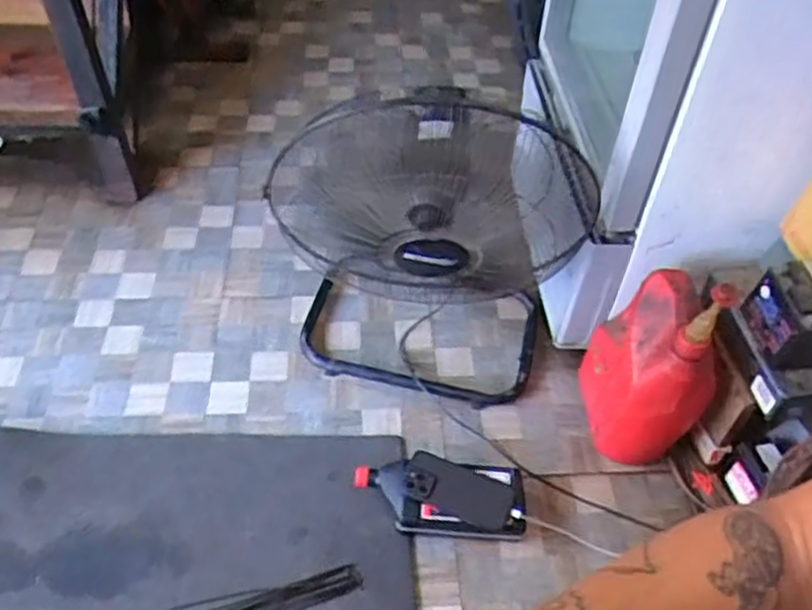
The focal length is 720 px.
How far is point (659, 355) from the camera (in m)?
1.030
